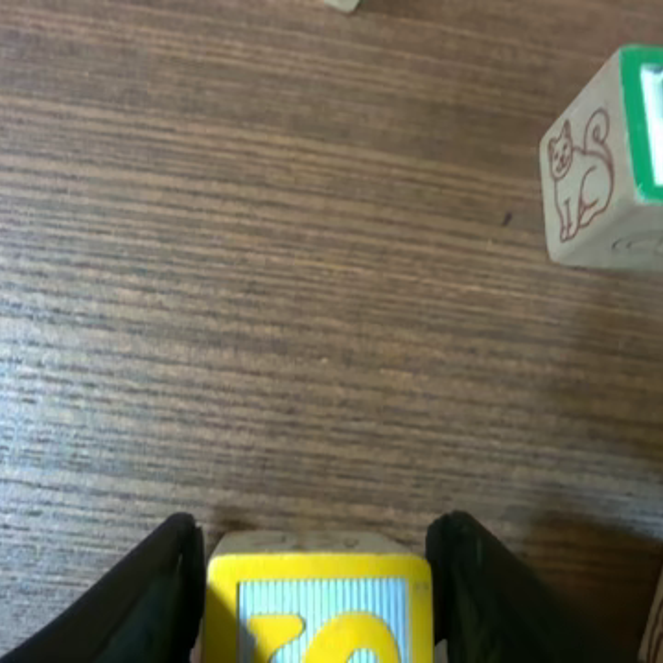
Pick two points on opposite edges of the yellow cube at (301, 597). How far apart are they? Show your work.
True size: about 3.0 cm
Opposite edges: (207, 597), (431, 597)
Apparent size = 431 - 207 = 224 px
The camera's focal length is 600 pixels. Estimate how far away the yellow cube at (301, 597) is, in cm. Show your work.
Distance = focal length * true size / apparent size = 600 * 3.0 / 224 = 8.0 cm
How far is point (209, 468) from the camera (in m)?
0.111
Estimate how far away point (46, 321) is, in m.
0.115
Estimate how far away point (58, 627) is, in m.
0.060
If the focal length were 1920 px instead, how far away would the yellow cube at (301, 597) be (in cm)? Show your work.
Distance = focal length * true size / apparent size = 1920 * 3.0 / 224 = 25.7 cm
